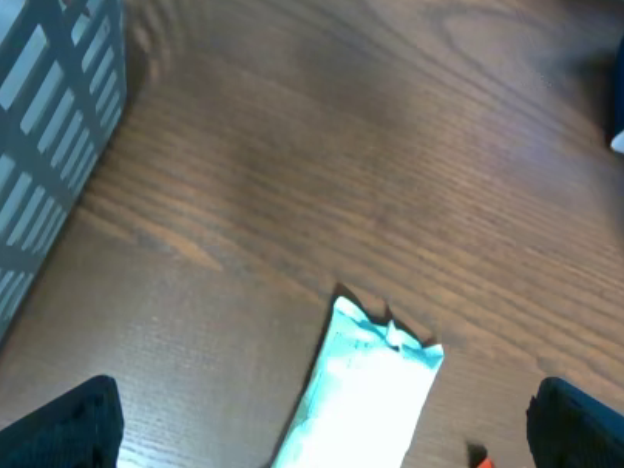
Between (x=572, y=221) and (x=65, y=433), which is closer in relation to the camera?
(x=65, y=433)

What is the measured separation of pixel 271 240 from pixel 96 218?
0.375 feet

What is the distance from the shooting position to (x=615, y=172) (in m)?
0.418

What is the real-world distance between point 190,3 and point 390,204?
0.678 ft

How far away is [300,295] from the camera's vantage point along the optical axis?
0.346 meters

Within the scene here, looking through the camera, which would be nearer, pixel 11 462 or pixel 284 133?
pixel 11 462

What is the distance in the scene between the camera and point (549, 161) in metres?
0.406

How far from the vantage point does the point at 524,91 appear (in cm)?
41.2

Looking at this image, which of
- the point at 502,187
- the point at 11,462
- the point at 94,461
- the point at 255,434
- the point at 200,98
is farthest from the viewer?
the point at 502,187

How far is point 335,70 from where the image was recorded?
37.9 cm

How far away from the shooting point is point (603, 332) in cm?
39.1

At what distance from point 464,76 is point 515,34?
0.221 feet

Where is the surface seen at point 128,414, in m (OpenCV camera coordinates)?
(-0.113, 0.112, 0.313)

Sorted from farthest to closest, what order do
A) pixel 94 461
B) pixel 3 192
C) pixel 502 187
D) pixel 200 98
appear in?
pixel 502 187 → pixel 200 98 → pixel 3 192 → pixel 94 461

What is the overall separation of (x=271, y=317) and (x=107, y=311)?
4.10 inches

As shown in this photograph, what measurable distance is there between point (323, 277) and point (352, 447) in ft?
0.366

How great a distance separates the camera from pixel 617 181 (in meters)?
0.417

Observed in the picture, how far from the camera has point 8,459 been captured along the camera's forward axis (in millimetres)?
67

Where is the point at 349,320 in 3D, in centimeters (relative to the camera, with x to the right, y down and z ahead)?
(2.6, 5.9, 34.1)

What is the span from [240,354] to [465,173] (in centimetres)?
21.7

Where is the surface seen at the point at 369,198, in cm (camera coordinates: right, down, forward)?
(4.3, -2.6, 36.8)

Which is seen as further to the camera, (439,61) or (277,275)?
(439,61)

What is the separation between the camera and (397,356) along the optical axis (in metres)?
0.334
